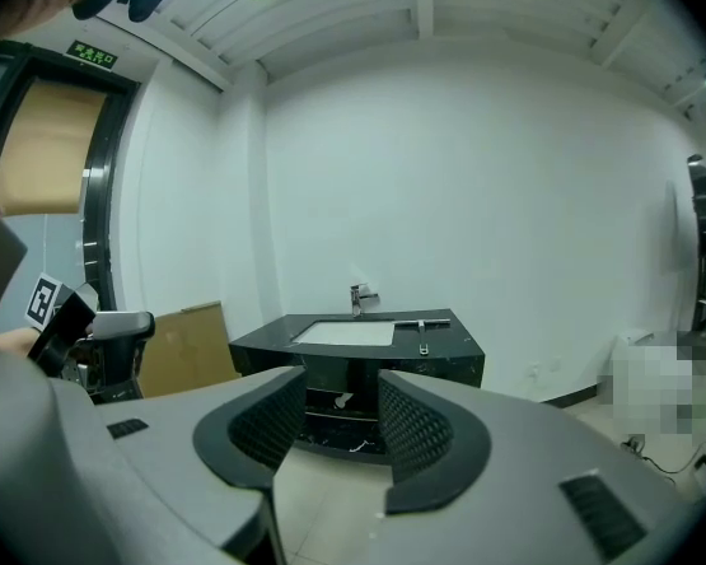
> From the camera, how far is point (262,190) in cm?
108.6
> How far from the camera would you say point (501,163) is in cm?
78.5
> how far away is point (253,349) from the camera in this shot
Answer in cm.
70.6
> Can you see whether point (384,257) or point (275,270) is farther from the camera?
point (275,270)
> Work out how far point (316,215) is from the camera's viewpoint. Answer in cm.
108.8
